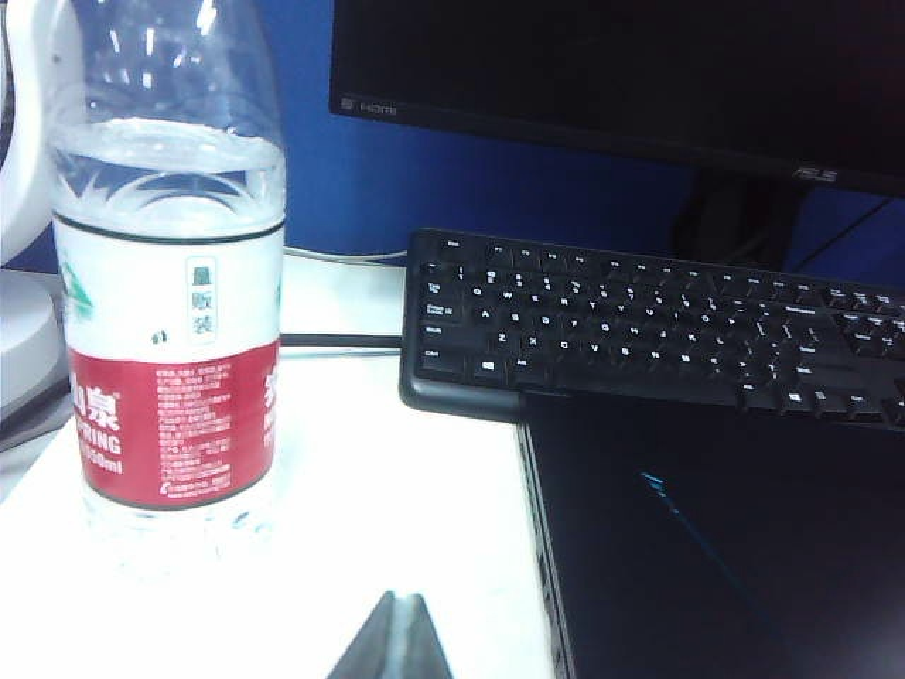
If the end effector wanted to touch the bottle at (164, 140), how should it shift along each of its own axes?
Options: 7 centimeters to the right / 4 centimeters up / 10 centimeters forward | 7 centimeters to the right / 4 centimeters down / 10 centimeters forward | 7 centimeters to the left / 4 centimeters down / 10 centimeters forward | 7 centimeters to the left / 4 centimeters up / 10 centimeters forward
7 centimeters to the left / 4 centimeters up / 10 centimeters forward
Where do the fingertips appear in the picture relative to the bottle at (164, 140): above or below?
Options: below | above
below
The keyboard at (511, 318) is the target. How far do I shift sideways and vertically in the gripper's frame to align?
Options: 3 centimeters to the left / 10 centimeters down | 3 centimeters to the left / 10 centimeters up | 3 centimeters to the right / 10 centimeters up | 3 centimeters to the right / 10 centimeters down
3 centimeters to the right / 10 centimeters down
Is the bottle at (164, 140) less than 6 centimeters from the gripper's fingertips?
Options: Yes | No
No
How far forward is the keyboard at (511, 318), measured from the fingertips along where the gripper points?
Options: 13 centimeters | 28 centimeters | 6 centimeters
28 centimeters
